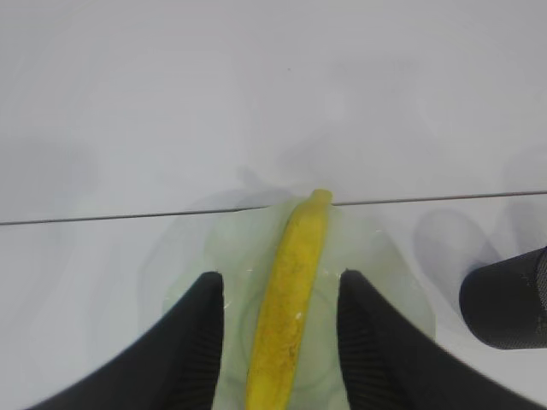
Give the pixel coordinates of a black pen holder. (508,299)
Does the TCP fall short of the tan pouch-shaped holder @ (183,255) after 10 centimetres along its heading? No tan pouch-shaped holder in view, so I can't say.
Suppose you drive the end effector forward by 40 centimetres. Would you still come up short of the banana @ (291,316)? no
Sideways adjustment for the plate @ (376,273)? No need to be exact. Close to 9 centimetres to the right.
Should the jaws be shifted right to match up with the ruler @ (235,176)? This image doesn't seem to have a ruler in it.
